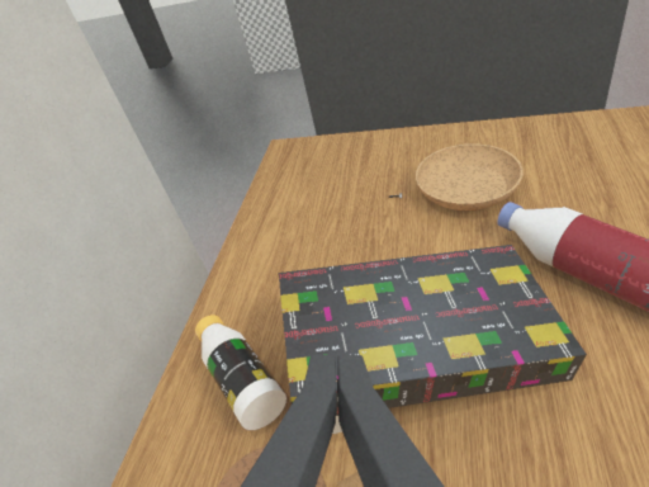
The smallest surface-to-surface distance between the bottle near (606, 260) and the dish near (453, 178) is 2.6 cm.
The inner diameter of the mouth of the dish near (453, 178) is 13.0 cm.
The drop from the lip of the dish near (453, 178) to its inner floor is 2.4 cm.
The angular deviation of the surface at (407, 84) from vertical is 0°.
